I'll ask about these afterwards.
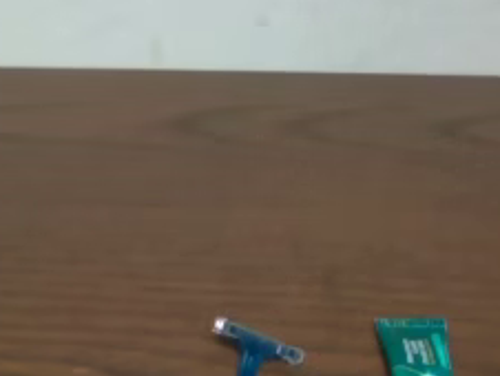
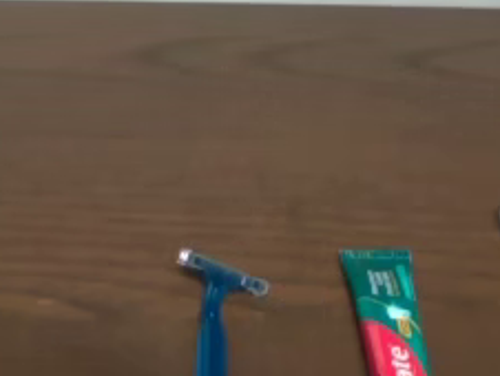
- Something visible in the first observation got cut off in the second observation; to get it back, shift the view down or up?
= up
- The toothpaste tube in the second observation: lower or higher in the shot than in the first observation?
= higher
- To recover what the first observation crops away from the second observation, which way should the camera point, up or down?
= down
